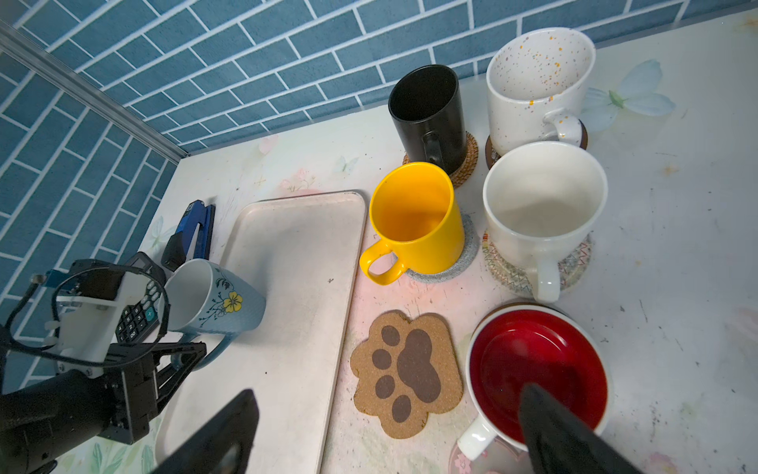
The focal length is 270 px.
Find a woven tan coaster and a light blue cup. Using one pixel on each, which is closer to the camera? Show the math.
Woven tan coaster: pixel (469, 158), depth ~ 36.0 cm
Light blue cup: pixel (218, 300), depth ~ 31.8 cm
Comparison: 31.8 < 36.0
Closer: light blue cup
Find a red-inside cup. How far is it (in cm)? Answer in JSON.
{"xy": [536, 361], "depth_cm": 24.2}
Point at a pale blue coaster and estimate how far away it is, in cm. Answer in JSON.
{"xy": [469, 246], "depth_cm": 31.4}
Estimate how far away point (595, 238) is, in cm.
27.5
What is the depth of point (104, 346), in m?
0.232
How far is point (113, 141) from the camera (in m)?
0.628
